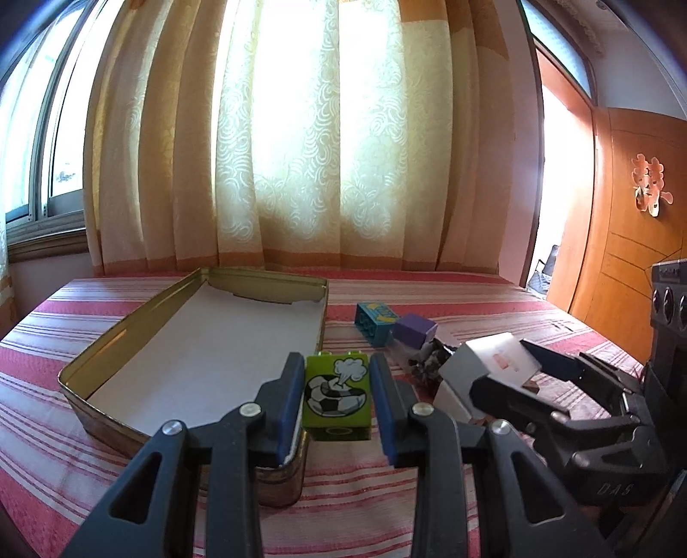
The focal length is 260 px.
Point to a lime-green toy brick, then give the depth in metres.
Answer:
(336, 396), 0.110 metres

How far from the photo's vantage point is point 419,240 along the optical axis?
1.963ft

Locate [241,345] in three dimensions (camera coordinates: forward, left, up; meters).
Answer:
(0.267, 0.102, -0.056)

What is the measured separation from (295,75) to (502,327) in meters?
0.60

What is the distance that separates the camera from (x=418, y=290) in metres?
0.51

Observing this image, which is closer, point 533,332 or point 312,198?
point 533,332

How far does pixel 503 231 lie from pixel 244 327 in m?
0.73

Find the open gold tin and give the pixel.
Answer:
(73, 382)

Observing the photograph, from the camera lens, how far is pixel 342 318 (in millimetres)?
366

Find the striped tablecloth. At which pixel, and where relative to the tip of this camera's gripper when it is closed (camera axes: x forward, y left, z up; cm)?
(357,481), offset (1.2, -1.4, -9.1)

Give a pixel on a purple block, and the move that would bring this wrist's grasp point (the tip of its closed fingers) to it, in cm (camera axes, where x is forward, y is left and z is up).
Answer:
(414, 329), offset (13.1, -8.1, -0.2)

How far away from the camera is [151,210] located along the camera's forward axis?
39.6 cm

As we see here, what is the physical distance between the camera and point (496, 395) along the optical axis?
0.324 ft

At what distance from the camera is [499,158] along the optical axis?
1.756ft

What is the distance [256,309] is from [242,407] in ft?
0.92

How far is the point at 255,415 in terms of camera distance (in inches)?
2.93

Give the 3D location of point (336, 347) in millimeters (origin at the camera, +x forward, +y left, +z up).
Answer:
(296, 0, -62)

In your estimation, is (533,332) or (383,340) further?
(533,332)

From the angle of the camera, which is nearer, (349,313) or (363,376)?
(363,376)

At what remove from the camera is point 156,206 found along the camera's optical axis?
0.40 meters

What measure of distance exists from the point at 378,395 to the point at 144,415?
189mm

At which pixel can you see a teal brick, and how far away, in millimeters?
[374,322], 306 millimeters
